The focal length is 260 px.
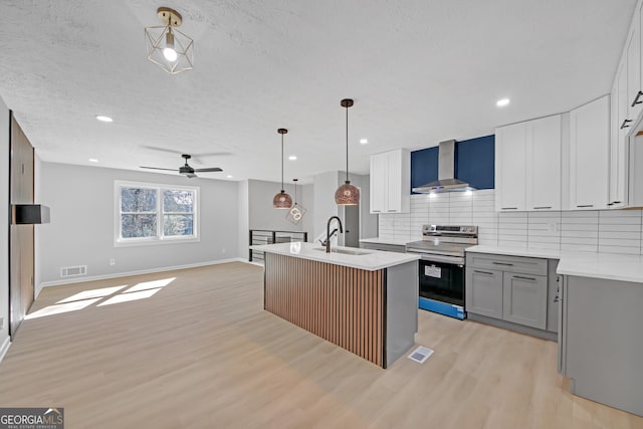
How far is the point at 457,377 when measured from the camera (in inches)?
85.3

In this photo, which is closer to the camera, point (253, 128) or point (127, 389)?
point (127, 389)

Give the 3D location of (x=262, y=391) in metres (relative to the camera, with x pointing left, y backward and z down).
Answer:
(0.46, -2.02, 1.38)

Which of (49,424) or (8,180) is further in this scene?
(8,180)

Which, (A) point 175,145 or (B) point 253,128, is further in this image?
(A) point 175,145

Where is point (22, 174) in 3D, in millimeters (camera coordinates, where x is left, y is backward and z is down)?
(3847, -3316, -517)

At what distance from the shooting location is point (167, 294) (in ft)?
14.9

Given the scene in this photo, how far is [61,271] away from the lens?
5.25m

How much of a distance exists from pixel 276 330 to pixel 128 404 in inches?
59.7

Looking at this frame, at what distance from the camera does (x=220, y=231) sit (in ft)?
25.2

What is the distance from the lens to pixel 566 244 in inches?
121

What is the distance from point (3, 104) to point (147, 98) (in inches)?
54.3

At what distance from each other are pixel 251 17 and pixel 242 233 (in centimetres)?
700

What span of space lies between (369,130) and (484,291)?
2.51 metres

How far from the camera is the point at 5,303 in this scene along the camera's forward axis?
2631 millimetres

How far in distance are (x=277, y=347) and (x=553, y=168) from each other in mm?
3698

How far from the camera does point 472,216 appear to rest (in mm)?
3830

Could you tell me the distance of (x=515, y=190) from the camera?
3246mm

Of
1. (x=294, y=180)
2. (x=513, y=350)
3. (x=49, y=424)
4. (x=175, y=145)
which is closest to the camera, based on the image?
(x=49, y=424)

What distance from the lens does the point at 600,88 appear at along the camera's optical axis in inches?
92.0

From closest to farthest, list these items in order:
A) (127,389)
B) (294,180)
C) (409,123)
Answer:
(127,389) → (409,123) → (294,180)

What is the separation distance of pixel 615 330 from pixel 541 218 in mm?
1738

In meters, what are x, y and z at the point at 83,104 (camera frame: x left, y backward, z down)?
(2.41, -2.62, -1.11)
